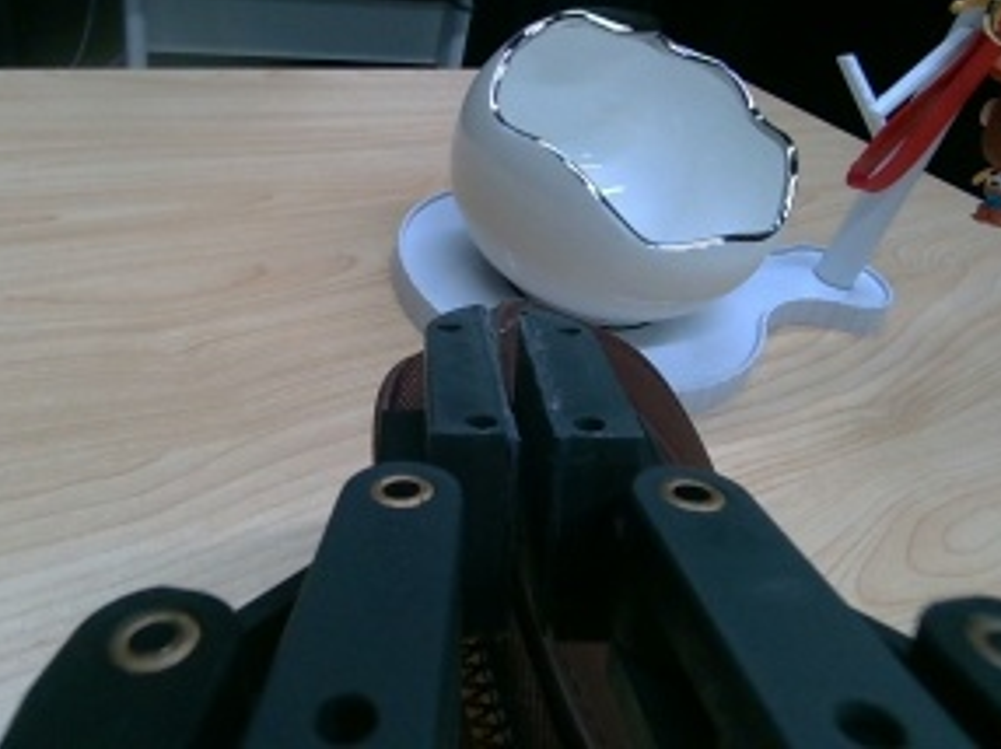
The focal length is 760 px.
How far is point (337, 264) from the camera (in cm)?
34.2
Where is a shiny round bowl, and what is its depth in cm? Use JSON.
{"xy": [624, 166], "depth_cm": 35.1}
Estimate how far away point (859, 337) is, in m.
0.373
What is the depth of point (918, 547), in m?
0.263
